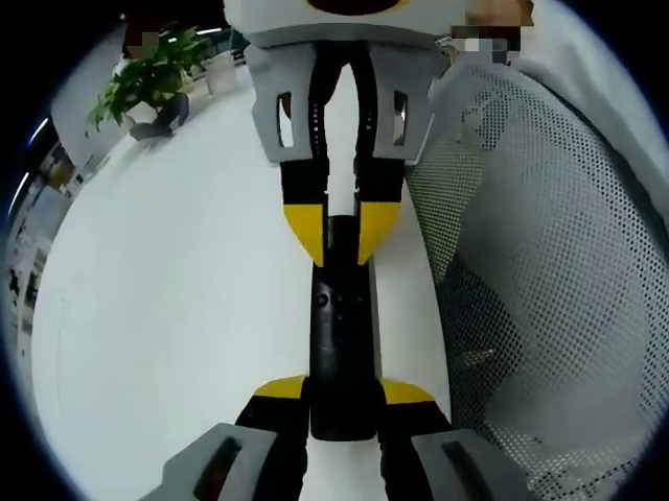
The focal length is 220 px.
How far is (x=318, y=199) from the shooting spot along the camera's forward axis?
11.7cm

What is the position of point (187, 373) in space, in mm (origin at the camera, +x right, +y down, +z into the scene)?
(-124, 83, 126)

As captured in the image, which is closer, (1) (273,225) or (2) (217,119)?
(1) (273,225)

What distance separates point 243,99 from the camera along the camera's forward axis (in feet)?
1.222

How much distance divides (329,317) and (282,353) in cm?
4.4

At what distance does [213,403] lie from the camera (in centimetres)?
11.8

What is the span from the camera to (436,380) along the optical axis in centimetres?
13.0

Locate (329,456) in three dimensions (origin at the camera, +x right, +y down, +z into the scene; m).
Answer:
(-0.010, 0.125, 0.105)

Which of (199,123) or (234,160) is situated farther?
(199,123)

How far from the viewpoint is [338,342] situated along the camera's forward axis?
0.412ft

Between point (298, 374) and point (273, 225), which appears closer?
point (298, 374)

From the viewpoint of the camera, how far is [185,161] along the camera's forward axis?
0.254 m

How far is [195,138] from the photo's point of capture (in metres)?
0.291

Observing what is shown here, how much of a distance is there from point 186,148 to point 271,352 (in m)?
0.381

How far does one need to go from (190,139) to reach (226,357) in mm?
408

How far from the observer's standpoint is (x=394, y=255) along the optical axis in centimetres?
17.5

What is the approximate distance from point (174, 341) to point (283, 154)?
0.555ft
